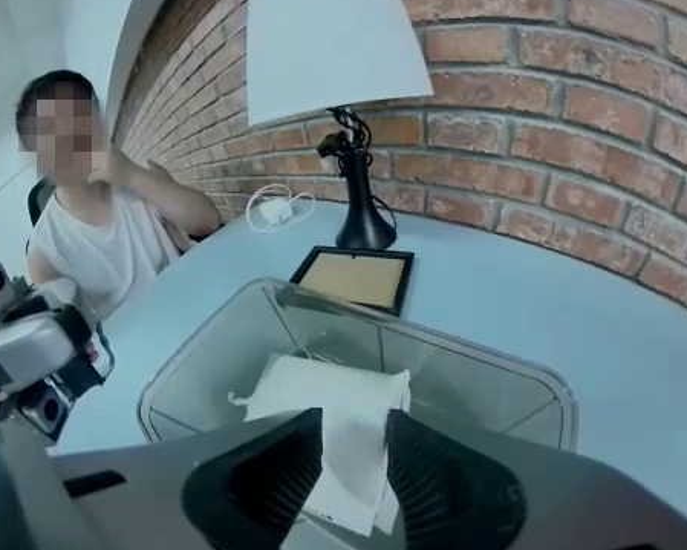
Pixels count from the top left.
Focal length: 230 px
The depth of the surface at x=178, y=175 is 1042 mm.
Going straight from the surface at x=464, y=152 to the surface at x=442, y=290 covers 206 mm.
From the viewpoint of this photo, the surface at x=464, y=152 is 297 mm away.
